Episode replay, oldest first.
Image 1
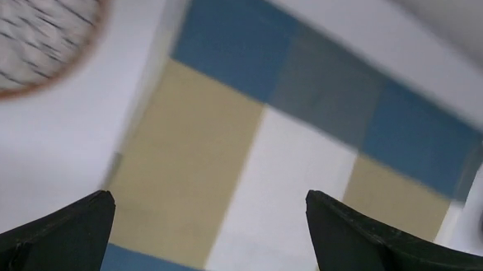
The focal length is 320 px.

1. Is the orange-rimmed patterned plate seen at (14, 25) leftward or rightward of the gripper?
left
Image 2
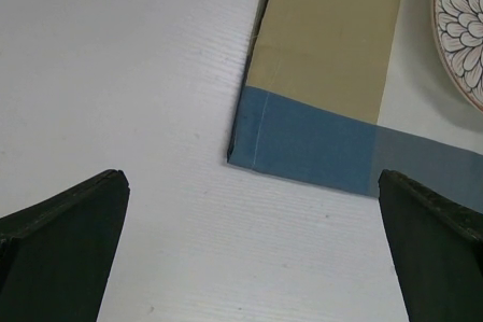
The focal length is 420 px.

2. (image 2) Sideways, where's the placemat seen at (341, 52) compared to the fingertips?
right: 7.2 centimetres
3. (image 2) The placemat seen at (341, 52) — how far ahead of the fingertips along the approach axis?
about 21.2 centimetres
